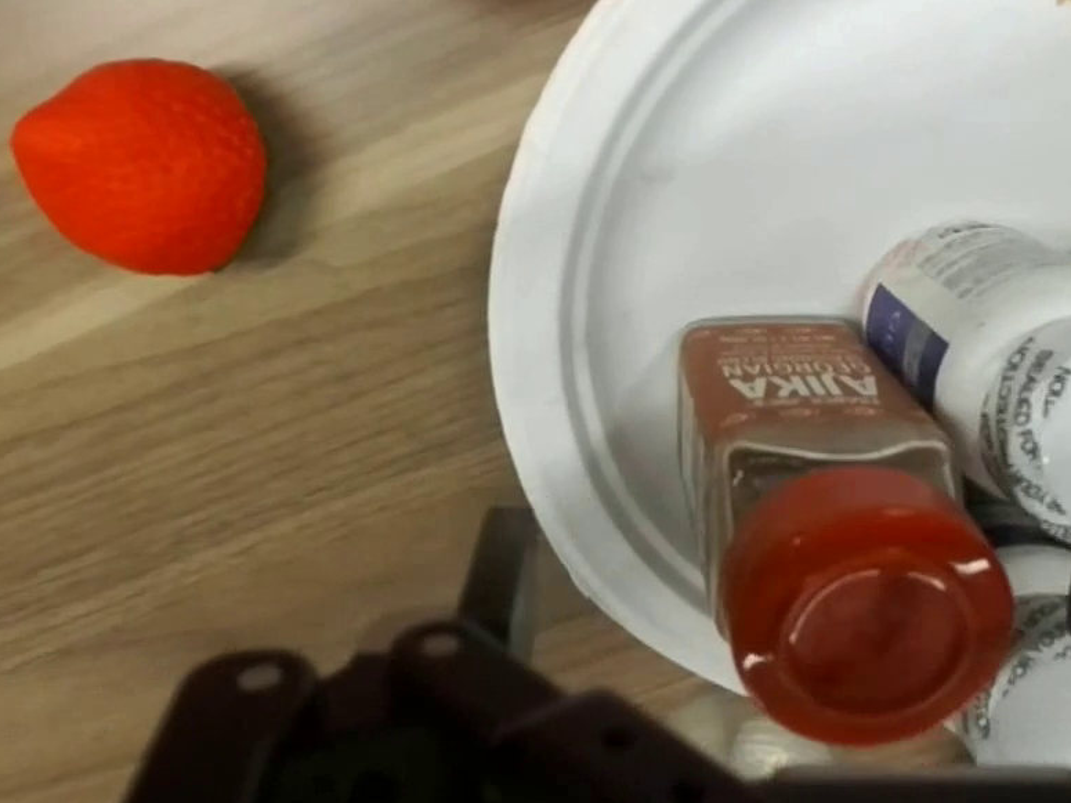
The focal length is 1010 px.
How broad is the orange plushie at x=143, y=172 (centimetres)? About 4.4 centimeters.
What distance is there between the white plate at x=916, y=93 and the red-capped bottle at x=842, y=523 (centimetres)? roughly 12.4 centimeters
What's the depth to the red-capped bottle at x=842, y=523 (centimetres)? The depth is 14.8 centimeters.
